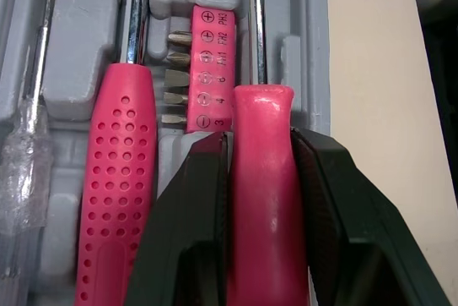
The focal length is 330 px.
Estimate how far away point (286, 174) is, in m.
0.082
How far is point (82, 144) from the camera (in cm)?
10.7
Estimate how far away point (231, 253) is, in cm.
7.8
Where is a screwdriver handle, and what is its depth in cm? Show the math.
Pixel: (120, 166)
Edge pixels: (84, 187), (152, 193)
Size in the image = √((152 − 84)² + (193 − 187)²) = 68 px
True size ≈ 2.0 cm
Depth = focal length × true size ÷ size in the image = 330 × 2.0 ÷ 68 = 9.7 cm
